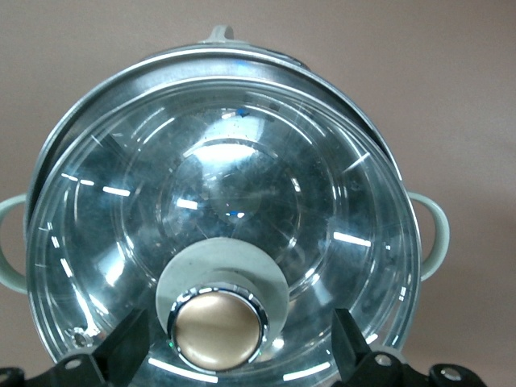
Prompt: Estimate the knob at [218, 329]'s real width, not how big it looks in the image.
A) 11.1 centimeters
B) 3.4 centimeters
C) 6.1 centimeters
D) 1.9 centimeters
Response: C

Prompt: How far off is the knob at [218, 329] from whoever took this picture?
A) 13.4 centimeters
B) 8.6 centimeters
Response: A

